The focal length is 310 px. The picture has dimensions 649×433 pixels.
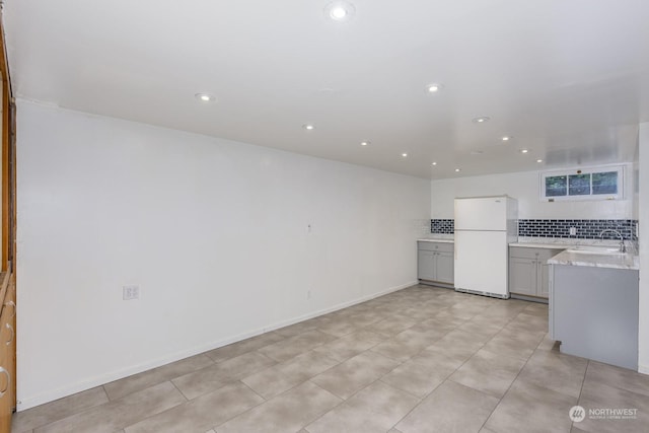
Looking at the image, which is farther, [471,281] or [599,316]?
[471,281]

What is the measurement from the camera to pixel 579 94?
220cm

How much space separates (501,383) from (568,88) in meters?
2.32

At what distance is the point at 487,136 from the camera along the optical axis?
3.30 meters

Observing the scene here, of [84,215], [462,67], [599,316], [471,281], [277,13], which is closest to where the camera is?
[277,13]

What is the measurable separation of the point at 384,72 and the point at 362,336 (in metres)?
2.88

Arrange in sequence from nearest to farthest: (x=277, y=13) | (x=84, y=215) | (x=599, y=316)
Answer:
1. (x=277, y=13)
2. (x=84, y=215)
3. (x=599, y=316)

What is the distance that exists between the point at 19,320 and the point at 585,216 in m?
7.10

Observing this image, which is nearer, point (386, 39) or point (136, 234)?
point (386, 39)

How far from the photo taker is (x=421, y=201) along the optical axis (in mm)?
6562

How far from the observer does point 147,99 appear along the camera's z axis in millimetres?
2303

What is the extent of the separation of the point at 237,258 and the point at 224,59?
2268mm

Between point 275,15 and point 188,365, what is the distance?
297cm

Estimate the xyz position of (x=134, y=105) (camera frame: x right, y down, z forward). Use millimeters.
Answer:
(-1478, -859, 2422)

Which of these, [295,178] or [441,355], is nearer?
[441,355]

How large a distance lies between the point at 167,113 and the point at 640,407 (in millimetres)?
4287

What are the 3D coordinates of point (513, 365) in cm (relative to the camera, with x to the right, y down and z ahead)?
(178, 140, 293)

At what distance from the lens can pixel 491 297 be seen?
5.36 metres

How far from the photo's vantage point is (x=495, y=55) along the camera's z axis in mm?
1675

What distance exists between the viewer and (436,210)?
6.82 meters

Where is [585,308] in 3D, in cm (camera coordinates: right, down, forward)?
(264, 93, 315)

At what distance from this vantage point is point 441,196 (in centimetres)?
674

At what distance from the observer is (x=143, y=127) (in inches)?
112
